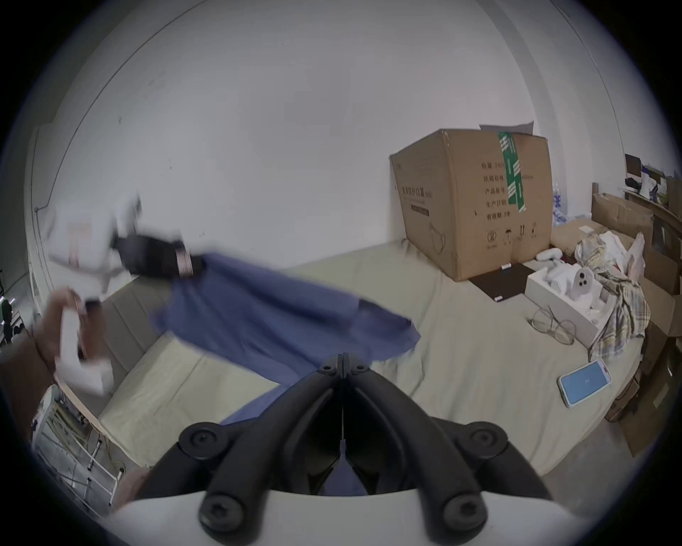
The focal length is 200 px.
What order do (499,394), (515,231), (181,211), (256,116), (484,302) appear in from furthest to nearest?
(181,211), (256,116), (515,231), (484,302), (499,394)

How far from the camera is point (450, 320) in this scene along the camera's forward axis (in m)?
0.468

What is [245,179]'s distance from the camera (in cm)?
100.0

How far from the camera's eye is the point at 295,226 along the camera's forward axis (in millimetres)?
1129

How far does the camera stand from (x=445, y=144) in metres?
0.446

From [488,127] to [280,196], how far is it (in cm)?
103.7

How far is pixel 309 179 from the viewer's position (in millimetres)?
1024

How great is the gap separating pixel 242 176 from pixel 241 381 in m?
1.052

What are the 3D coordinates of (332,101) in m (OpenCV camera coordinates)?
(-0.045, -0.938, 0.844)

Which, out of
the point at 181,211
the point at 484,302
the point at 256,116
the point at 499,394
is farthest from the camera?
the point at 181,211

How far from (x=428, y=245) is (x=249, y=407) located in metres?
0.856

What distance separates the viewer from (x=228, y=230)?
1.113 m

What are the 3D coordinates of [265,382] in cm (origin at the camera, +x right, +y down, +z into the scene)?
(-18.8, 27.2, 43.2)

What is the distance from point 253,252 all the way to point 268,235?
150mm

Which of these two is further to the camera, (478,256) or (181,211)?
(181,211)

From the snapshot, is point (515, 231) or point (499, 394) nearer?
point (499, 394)

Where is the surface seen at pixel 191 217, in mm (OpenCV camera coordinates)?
(-982, -368, 1059)

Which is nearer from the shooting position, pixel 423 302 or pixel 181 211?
pixel 423 302

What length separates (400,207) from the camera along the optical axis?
3.615 ft

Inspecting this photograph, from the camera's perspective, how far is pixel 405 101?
2.758ft

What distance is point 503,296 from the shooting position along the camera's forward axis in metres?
0.469

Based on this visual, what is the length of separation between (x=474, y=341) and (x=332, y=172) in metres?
1.012

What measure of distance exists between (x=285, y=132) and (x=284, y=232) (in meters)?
0.585
